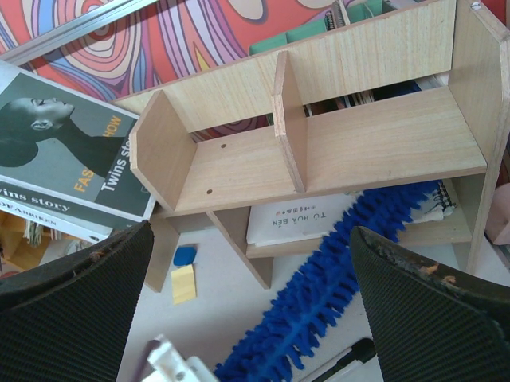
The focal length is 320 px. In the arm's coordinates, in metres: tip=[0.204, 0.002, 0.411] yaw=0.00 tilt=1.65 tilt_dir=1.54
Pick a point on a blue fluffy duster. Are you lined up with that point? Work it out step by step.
Blue fluffy duster: pixel (319, 290)
Spot straight below the gripper: (324, 347)
Gap right in the picture ≈ -0.005 m
Gap up in the picture ≈ 0.078 m
Picture right, in the arm's axes = (cos(yaw), sin(yaw)) = (cos(0.00), sin(0.00)) = (1.000, 0.000)
Picture up, in the arm's axes = (-sin(yaw), cos(yaw)) = (0.000, 1.000)
Move = gap right × picture right + gap up × picture up = -0.005 × (1.000, 0.000) + 0.078 × (0.000, 1.000) = (-0.005, 0.078) m
New position = tip + move = (0.204, 0.002) + (-0.005, 0.078) = (0.199, 0.080) m
Distance to move = √((-0.005)² + 0.078²) = 0.078 m
Lined up (within 0.02 m)? 0.078 ≥ 0.02, so no
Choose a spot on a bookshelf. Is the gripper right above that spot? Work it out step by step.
Bookshelf: pixel (447, 131)
Spot straight below the gripper: (324, 347)
Gap right in the picture ≈ 0.172 m
Gap up in the picture ≈ 0.206 m
Picture right, in the arm's axes = (cos(yaw), sin(yaw)) = (cos(0.00), sin(0.00)) = (1.000, 0.000)
Picture up, in the arm's axes = (-sin(yaw), cos(yaw)) = (0.000, 1.000)
Move = gap right × picture right + gap up × picture up = 0.172 × (1.000, 0.000) + 0.206 × (0.000, 1.000) = (0.172, 0.206) m
New position = tip + move = (0.204, 0.002) + (0.172, 0.206) = (0.376, 0.208) m
Distance to move = √(0.172² + 0.206²) = 0.268 m
Lined up (within 0.02 m)? 0.268 ≥ 0.02, so no
